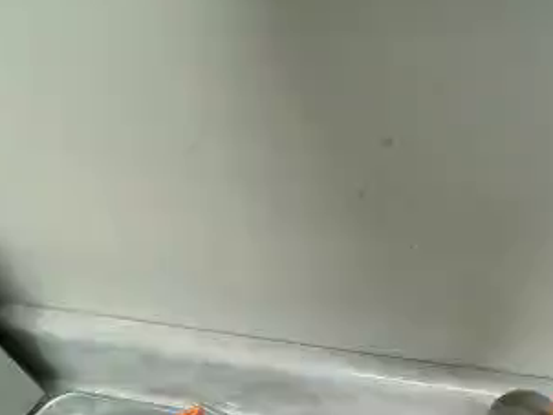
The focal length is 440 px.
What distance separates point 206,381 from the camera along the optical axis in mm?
459

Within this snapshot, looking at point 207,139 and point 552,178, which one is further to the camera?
point 207,139

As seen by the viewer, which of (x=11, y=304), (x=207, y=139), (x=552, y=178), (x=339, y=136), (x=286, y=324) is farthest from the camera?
(x=11, y=304)

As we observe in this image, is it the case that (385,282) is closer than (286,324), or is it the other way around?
(385,282)

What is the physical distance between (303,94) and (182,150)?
0.10 m

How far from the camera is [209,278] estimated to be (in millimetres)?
411

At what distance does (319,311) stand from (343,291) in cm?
3.6

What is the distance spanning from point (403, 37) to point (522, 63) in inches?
2.46

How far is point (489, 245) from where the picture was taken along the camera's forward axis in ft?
0.93

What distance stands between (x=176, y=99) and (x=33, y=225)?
0.727ft

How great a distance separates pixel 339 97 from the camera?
27.7 centimetres

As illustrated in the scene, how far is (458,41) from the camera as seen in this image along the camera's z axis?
0.771 feet

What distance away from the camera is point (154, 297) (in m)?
0.46

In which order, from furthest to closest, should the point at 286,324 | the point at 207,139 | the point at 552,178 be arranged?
the point at 286,324
the point at 207,139
the point at 552,178

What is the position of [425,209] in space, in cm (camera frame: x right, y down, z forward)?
(9.9, 0.0, 29.0)

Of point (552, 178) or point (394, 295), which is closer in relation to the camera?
point (552, 178)

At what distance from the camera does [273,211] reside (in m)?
0.34

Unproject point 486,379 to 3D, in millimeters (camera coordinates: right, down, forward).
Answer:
(180, 146, 336)

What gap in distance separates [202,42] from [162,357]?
1.010ft

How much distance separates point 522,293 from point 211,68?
0.834 ft

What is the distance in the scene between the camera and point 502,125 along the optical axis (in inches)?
9.61

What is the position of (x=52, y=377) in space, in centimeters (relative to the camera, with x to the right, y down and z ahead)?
(-26.2, 20.3, 55.1)

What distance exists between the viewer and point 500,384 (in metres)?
0.33
